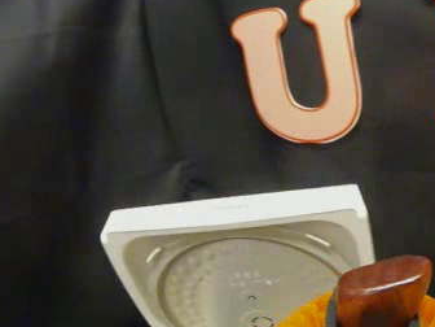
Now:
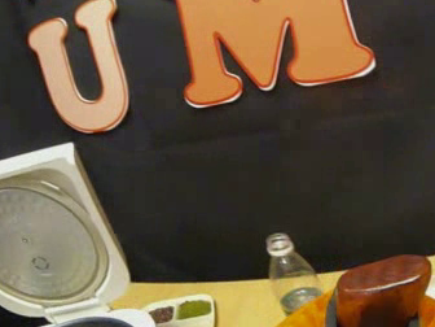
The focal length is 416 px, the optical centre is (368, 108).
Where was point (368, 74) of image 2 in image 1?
out of view
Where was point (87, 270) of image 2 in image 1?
out of view
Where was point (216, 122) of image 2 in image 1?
out of view
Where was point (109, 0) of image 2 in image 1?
out of view
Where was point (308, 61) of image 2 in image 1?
out of view
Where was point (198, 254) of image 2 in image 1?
hidden
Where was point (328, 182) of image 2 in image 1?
out of view
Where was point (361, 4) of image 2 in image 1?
out of view
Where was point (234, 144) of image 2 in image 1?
out of view
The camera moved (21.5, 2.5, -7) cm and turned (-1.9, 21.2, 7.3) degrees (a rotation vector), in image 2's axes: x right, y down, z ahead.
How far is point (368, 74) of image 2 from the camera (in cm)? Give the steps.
Same point in image 1: out of view, so can't triangulate
Estimated depth ≈ 71.9 cm
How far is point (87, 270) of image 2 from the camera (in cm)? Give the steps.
Same point in image 1: out of view, so can't triangulate
Estimated depth ≈ 39.5 cm
